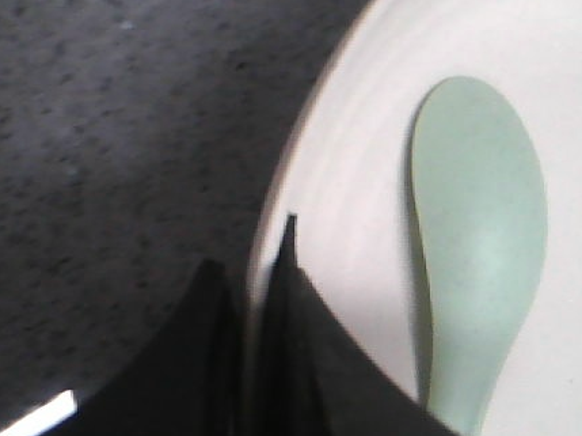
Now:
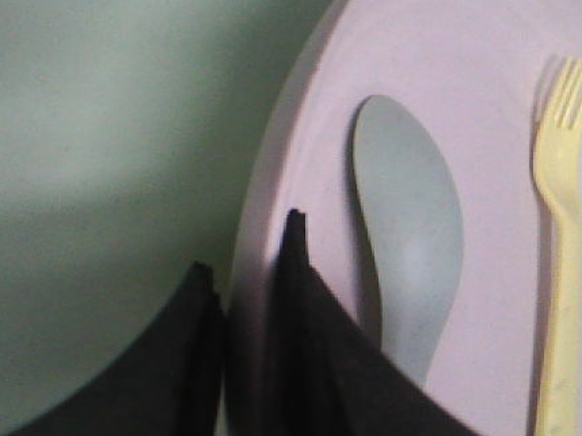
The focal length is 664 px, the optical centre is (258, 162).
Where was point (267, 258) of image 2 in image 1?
moved
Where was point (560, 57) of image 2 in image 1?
out of view
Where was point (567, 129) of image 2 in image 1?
out of view
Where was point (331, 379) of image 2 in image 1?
on the gripper
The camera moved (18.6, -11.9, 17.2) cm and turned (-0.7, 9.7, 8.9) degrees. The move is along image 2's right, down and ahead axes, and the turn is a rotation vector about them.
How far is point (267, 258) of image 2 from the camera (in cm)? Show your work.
Match in image 1: it moved, so can't triangulate
Estimated depth ≈ 12.0 cm
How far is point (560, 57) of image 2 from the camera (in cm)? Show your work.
Match in image 1: out of view, so can't triangulate
Estimated depth ≈ 24.3 cm
